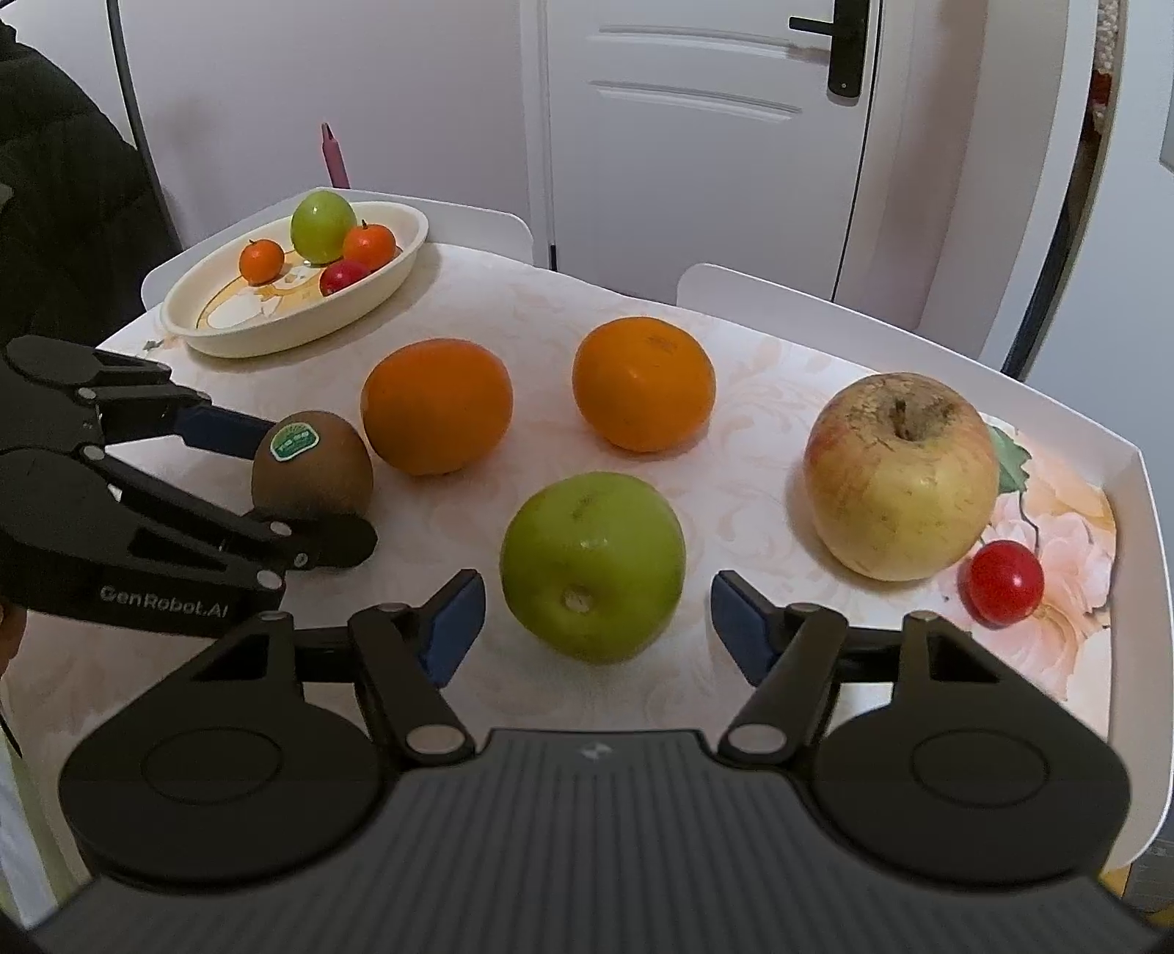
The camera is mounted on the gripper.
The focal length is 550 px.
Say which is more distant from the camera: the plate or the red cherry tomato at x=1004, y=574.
Between the plate and the red cherry tomato at x=1004, y=574, the object deeper in the scene is the plate.
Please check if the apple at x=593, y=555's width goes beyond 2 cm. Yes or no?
Yes.
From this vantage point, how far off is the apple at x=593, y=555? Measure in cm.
The apple at x=593, y=555 sits 13.4 cm from the camera.
